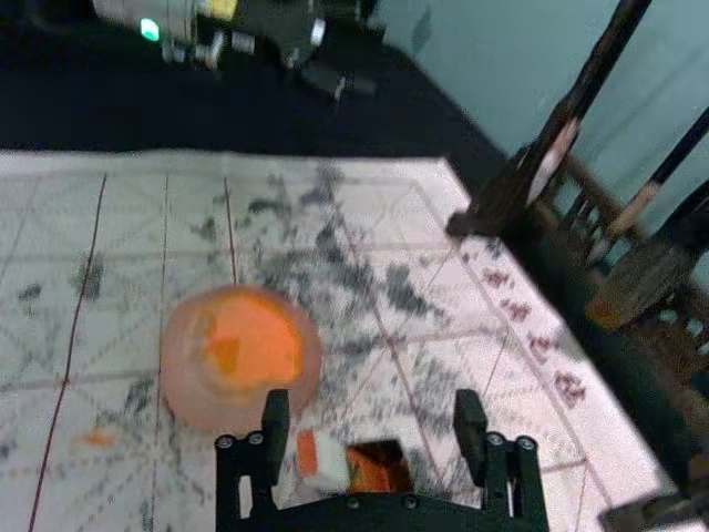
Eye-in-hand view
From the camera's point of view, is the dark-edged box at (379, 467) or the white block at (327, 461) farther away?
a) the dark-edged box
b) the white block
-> a) the dark-edged box
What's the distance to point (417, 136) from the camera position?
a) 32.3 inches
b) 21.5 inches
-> b) 21.5 inches
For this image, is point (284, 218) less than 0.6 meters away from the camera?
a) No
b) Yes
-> b) Yes
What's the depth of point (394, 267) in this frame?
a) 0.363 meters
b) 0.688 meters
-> a) 0.363 meters
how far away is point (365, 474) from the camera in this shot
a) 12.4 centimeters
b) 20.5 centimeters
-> b) 20.5 centimeters
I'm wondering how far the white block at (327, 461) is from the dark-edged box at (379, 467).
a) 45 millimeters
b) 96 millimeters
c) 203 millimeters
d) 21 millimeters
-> a) 45 millimeters
